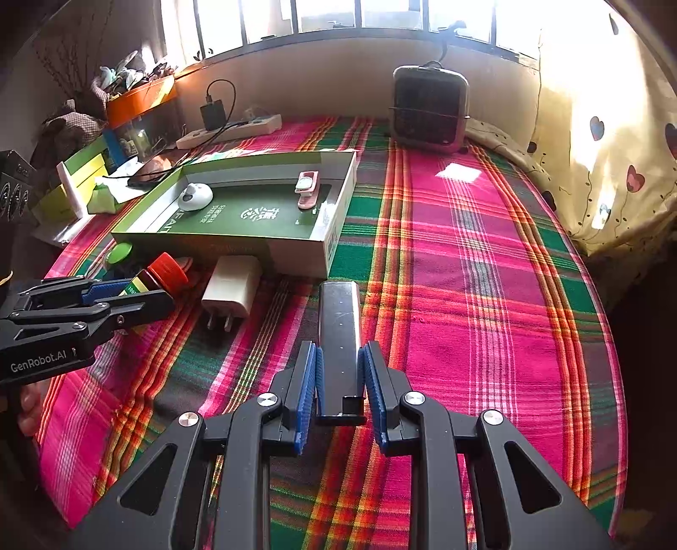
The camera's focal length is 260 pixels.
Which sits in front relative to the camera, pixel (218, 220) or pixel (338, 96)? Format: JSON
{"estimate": "pixel (218, 220)"}
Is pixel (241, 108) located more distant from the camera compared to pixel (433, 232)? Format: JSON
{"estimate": true}
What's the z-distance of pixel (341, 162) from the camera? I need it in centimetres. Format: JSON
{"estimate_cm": 25.6}
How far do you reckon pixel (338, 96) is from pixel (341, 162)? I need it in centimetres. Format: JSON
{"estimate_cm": 35.0}
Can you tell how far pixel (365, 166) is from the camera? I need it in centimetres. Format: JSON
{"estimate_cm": 30.4}
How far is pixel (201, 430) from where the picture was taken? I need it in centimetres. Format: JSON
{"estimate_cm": 6.1}
